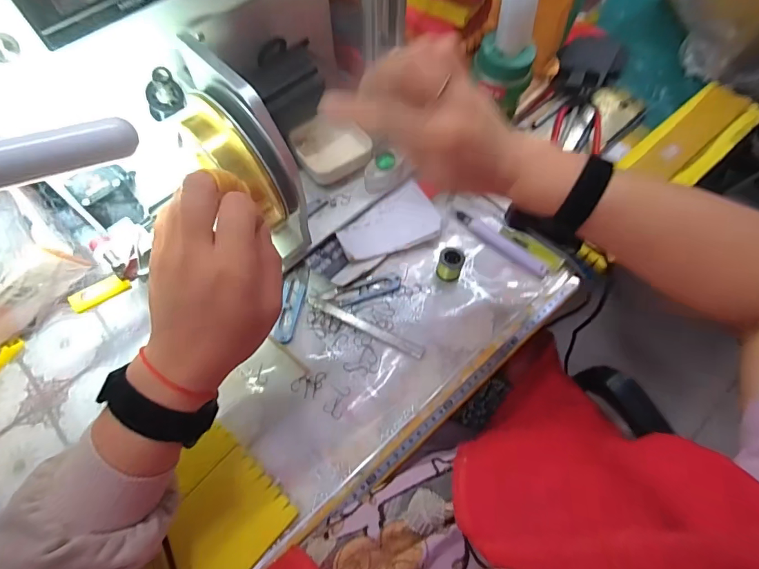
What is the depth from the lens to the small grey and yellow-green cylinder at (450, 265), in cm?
46.9
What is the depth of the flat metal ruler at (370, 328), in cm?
45.1
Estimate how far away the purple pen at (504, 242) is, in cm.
49.1
